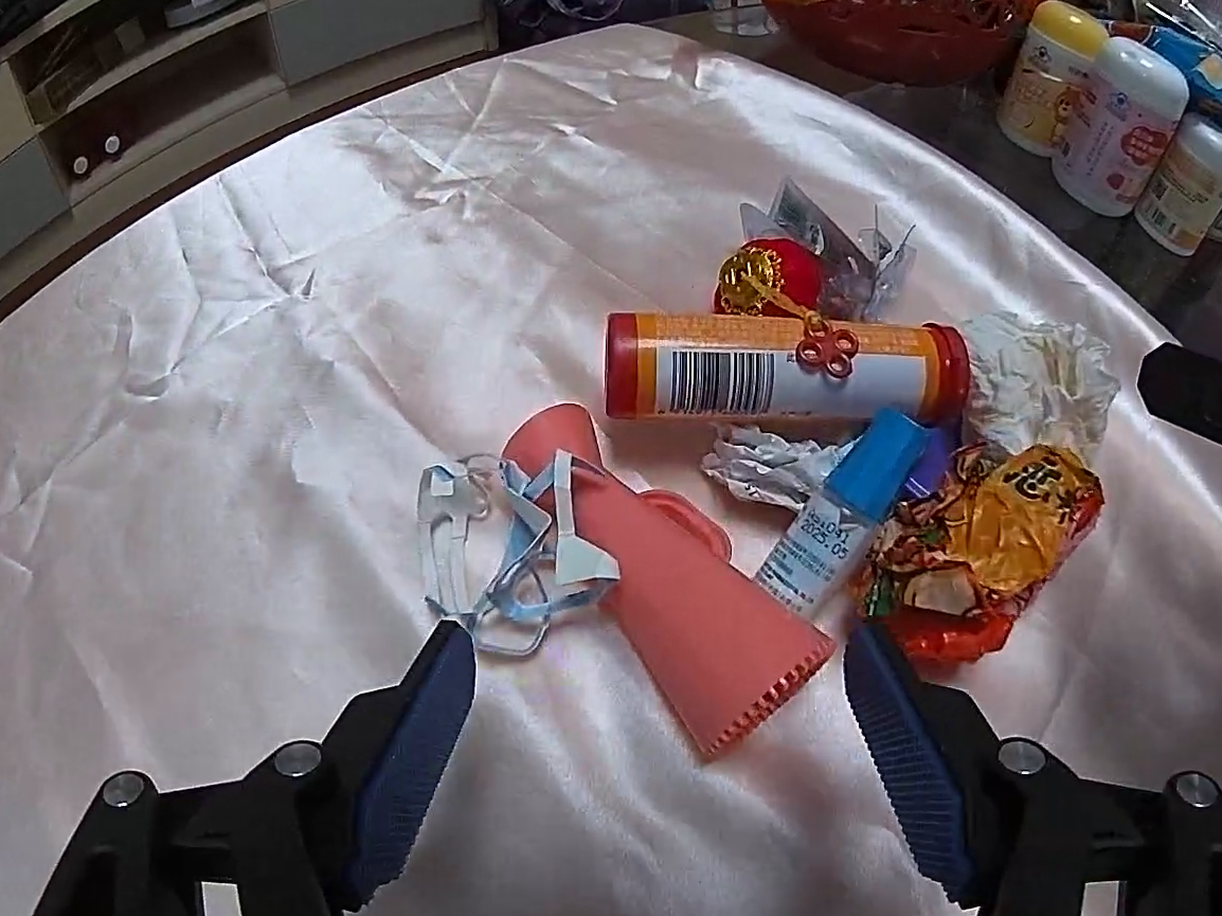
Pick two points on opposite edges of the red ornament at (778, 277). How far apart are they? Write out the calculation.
Actual size: about 3.3 cm
Edges: (719, 273), (820, 280)
Size in pixels = sqrt((820 - 719)^2 + (280 - 273)^2) = 101 px
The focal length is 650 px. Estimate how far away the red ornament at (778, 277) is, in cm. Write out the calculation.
Depth = focal length * actual size / size in pixels = 650 * 3.3 / 101 = 21.2 cm
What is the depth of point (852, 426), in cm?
16.7
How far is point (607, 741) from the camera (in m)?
0.14
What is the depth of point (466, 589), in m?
0.16
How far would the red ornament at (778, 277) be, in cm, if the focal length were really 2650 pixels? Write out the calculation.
Depth = focal length * actual size / size in pixels = 2650 * 3.3 / 101 = 86.6 cm
